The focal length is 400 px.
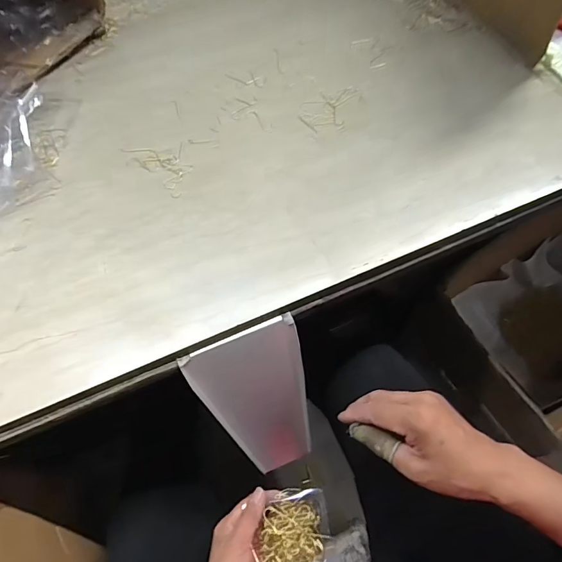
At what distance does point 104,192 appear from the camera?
1.550 ft

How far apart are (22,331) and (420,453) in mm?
389

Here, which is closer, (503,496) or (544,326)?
(503,496)

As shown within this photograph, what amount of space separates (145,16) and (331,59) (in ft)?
1.003

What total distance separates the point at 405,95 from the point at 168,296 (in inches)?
15.26

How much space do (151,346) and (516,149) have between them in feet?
1.531

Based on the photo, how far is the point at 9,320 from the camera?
40.7 cm

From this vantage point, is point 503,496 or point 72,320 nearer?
point 503,496

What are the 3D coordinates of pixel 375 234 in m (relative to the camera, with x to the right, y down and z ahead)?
(0.100, -0.049, 0.427)

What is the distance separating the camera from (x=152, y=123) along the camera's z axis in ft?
1.710

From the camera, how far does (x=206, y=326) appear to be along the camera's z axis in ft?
1.301

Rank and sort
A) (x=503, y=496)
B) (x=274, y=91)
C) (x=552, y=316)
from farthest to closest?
(x=552, y=316) → (x=274, y=91) → (x=503, y=496)

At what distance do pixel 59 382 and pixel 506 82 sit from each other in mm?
628

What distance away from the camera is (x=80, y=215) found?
461mm

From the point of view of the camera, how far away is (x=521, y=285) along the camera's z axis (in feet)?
3.640

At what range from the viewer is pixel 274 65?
562 millimetres

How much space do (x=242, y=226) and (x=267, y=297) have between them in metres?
0.087

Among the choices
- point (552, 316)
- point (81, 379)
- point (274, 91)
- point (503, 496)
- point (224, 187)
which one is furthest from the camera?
point (552, 316)

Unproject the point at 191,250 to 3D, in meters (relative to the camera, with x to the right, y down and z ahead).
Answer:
(-0.096, -0.033, 0.431)

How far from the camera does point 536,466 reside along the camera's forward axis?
1.084 feet

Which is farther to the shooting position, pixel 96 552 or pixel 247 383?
pixel 96 552

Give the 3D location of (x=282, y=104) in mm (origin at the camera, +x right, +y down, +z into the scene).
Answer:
(2, -230, 527)

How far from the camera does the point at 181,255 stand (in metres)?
0.429
